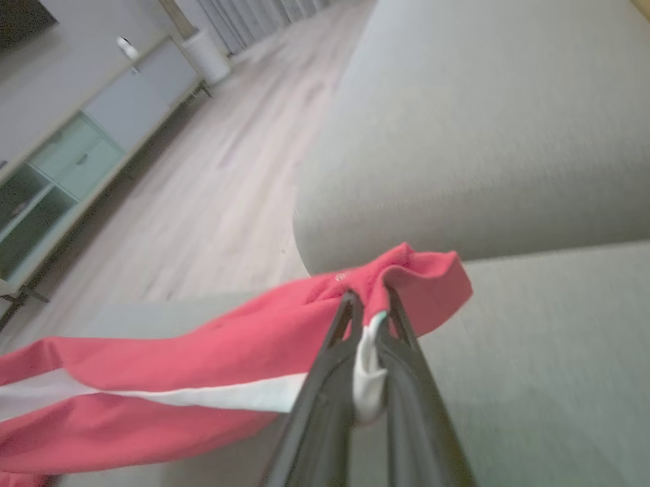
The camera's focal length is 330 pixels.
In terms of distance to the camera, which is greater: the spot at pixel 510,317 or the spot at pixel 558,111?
The spot at pixel 558,111 sits farther back.
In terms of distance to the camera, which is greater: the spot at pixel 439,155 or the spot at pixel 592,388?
The spot at pixel 439,155 sits farther back.
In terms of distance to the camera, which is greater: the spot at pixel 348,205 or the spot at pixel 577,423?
The spot at pixel 348,205 sits farther back.
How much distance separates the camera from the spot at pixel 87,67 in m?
2.490m from the camera.
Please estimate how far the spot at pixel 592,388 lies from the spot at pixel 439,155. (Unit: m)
About 0.316m apart.
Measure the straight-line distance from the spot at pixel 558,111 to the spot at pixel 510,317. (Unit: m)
Estimated: 0.278m.
